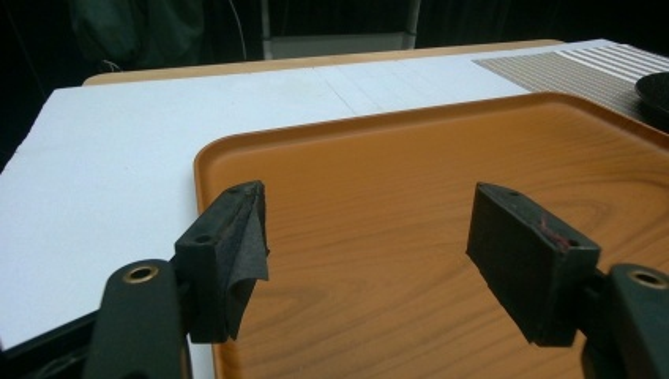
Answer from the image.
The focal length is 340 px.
Between the spot at column 398, row 236 and the spot at column 600, row 43, how far is it, in cm? A rough figure will do.
61 cm
Between the spot at column 365, row 71 and the spot at column 635, row 251, how far is it, in cm? A rough figure will do.
33 cm
Between the spot at column 398, row 324 and the spot at column 534, row 89, how far is it, in cm? A rough figure will do.
37 cm
Depth of the spot at column 534, row 89 from the viewer, in cm? A rough figure will do.
40 cm
I want to know how far the spot at column 635, row 251 is from the camera. Answer in cm. A rough figure will do.
20 cm
